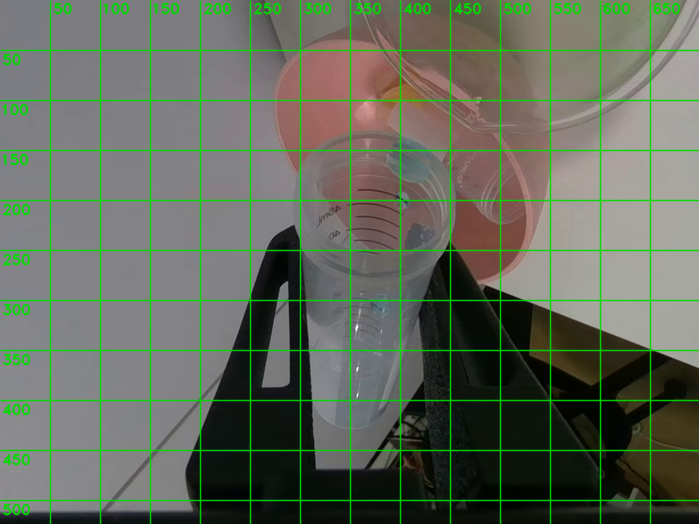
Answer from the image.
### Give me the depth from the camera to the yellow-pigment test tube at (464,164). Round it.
9 in

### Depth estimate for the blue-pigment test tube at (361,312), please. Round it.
4 in

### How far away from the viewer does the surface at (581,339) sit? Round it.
54 in

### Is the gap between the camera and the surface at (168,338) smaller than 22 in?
Yes

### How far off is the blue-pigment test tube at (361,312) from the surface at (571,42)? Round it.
7 in

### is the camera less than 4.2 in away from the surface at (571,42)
No

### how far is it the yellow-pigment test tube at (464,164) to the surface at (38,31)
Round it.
8 in

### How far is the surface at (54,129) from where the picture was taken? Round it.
9 in

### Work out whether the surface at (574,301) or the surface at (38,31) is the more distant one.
The surface at (574,301)

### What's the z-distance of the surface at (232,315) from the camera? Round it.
15 in

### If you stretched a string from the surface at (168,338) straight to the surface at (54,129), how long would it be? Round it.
6 in

